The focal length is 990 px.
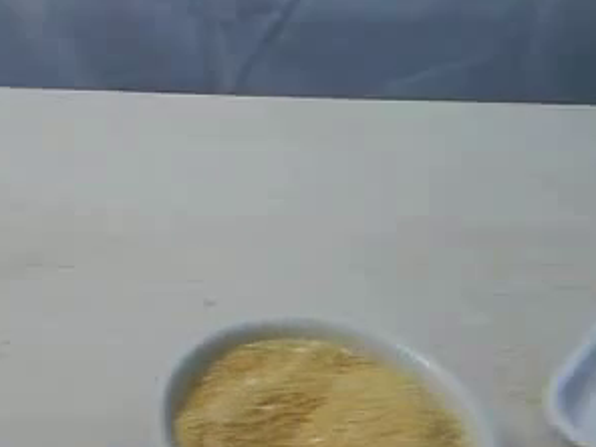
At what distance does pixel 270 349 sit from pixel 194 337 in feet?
0.276

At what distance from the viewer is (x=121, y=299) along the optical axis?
0.503 meters

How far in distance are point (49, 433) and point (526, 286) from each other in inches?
10.85

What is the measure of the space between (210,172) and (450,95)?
12.32 inches

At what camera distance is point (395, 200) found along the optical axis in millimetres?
615

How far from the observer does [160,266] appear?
1.740 ft

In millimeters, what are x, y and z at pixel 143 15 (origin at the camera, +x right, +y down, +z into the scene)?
(-122, -166, 786)

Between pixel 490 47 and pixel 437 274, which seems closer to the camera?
pixel 437 274

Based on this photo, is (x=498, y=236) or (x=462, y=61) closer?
(x=498, y=236)

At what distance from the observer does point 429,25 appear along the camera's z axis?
822 mm

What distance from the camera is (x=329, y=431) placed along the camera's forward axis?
1.271ft

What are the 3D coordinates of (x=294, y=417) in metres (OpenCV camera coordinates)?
(-0.001, 0.077, 0.395)

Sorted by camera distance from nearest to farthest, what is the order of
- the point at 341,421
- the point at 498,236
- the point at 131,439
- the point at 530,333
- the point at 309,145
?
the point at 341,421 < the point at 131,439 < the point at 530,333 < the point at 498,236 < the point at 309,145

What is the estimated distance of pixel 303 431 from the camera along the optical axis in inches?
15.43

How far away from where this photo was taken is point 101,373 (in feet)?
1.499

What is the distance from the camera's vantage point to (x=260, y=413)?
39.1cm

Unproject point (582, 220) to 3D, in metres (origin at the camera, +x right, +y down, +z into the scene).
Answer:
(0.168, -0.001, 0.624)

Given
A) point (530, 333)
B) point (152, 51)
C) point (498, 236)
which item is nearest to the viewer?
point (530, 333)

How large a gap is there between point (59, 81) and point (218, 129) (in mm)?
211

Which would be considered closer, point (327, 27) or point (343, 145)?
point (343, 145)

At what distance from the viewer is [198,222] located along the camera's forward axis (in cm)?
56.8

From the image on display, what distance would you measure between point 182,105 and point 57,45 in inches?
6.69

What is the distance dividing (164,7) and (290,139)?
0.658 ft
